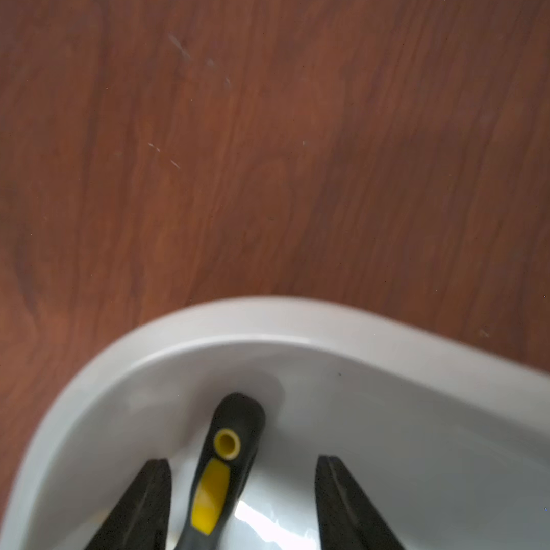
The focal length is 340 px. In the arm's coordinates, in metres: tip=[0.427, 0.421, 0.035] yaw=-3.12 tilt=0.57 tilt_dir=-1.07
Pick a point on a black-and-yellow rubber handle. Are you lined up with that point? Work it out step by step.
Black-and-yellow rubber handle: at (232, 438)
Going straight down, the gripper lands at: (266, 457)
Gap right in the picture: about -0.008 m
Gap up in the picture: about 0.009 m
Picture right, in the arm's axes = (cos(yaw), sin(yaw)) = (cos(-3.12), sin(-3.12)) = (-1.000, -0.022)
Picture up, in the arm's axes = (-sin(yaw), cos(yaw)) = (0.022, -1.000)
Move = gap right * picture right + gap up * picture up = -0.008 * (-1.000, -0.022) + 0.009 * (0.022, -1.000) = (0.008, -0.009) m
New position = tip + move = (0.427, 0.421) + (0.008, -0.009) = (0.435, 0.412) m
Distance to move = sqrt(0.008^2 + (-0.009)^2) = 0.012 m
Lined up (within 0.02 m)? 0.012 < 0.02, so yes
